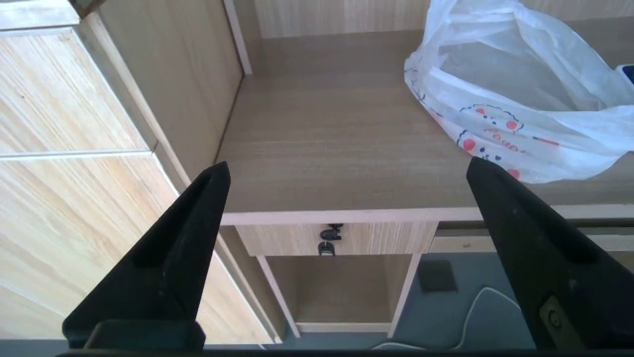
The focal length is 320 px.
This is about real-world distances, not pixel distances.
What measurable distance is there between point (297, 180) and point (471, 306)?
0.814 metres

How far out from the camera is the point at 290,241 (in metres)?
0.493

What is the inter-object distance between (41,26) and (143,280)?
27.3 cm

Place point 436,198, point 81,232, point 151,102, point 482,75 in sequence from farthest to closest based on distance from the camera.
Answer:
point 482,75 > point 81,232 > point 436,198 > point 151,102

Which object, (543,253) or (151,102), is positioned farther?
(151,102)

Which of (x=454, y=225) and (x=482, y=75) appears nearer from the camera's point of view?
(x=454, y=225)

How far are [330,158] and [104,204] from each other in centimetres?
30.3

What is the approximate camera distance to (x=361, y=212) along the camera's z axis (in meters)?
0.413

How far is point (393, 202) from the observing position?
414mm

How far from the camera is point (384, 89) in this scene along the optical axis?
0.555 metres

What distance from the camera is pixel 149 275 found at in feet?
0.263

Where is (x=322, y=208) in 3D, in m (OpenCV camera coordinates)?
(0.005, 0.026, 0.416)

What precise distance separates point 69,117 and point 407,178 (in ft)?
1.267

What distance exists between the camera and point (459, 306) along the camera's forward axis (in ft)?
3.232

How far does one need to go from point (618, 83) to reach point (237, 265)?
2.054 ft

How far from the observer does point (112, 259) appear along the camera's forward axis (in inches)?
20.56

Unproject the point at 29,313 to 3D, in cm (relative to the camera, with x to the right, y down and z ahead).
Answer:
(-65.7, 28.1, 73.2)

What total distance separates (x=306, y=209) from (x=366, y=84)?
276 mm

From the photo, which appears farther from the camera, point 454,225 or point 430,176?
point 454,225

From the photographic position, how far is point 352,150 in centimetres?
47.5

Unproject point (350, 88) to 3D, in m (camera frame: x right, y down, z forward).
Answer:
(0.055, -0.174, 0.564)

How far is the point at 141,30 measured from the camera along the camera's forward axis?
304 millimetres

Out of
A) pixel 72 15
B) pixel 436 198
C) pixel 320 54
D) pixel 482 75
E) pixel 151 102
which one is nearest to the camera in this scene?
pixel 72 15
